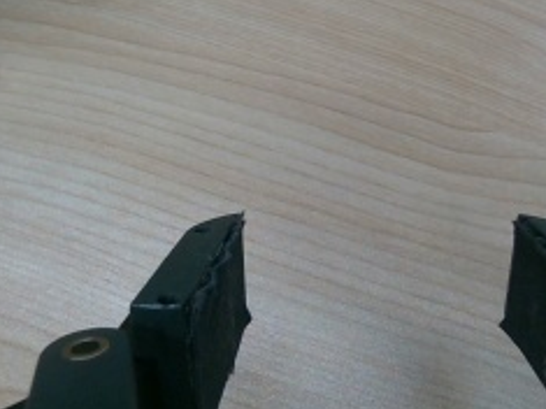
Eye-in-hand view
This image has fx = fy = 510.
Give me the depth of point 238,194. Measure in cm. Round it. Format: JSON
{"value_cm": 16}
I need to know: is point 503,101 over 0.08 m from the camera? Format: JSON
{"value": true}
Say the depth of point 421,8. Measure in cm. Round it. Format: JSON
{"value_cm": 20}
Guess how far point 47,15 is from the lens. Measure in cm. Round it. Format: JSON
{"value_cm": 20}
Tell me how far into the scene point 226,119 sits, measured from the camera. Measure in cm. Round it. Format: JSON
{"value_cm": 17}
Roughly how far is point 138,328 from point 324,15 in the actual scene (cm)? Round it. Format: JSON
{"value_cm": 16}
